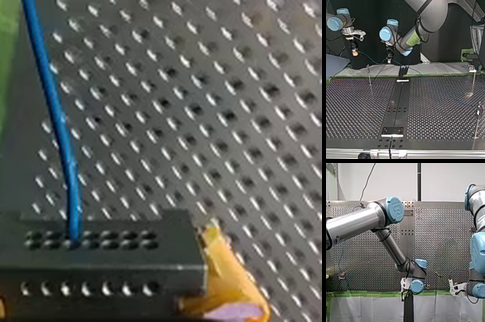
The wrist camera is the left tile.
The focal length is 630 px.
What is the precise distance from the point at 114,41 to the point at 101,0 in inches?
0.97

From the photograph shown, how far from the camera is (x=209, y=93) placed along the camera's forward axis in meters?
0.384

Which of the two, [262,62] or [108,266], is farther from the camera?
[262,62]

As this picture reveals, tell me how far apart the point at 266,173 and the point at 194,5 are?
11.1 centimetres

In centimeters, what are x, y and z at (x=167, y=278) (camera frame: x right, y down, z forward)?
(0.1, 2.1, 11.4)

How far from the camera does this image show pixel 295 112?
0.380m

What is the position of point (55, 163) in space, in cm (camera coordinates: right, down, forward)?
(-7.0, 0.1, 41.5)

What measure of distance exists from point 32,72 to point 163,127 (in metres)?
0.090

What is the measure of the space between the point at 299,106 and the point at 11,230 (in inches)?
11.05

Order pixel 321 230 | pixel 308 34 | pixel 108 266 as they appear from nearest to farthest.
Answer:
pixel 108 266, pixel 308 34, pixel 321 230

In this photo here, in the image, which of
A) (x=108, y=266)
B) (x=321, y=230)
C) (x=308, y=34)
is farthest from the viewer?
(x=321, y=230)

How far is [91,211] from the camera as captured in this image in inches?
16.66

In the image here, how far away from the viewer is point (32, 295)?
11.3 cm

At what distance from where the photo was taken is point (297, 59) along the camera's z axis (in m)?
0.370

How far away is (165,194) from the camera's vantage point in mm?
411

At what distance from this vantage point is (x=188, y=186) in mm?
407

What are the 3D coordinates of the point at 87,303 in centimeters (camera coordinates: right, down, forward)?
(-1.3, 2.6, 11.4)

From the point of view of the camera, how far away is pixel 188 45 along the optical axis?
37.5 centimetres

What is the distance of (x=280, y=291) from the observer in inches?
16.59

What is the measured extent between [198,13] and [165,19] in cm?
2.0

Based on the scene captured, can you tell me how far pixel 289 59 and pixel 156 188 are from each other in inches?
4.43

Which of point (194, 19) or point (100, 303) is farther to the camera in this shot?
point (194, 19)
